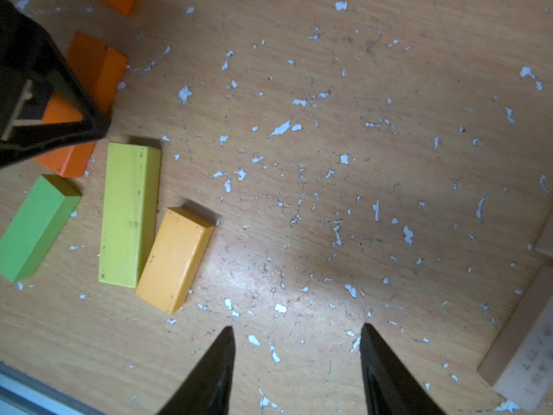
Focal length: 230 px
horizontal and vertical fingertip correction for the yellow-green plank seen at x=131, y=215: 11 centimetres left, 1 centimetre up
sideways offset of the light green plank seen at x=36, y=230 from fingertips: 18 centimetres left
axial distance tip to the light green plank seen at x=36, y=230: 8 centimetres
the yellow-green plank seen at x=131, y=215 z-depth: 15 centimetres
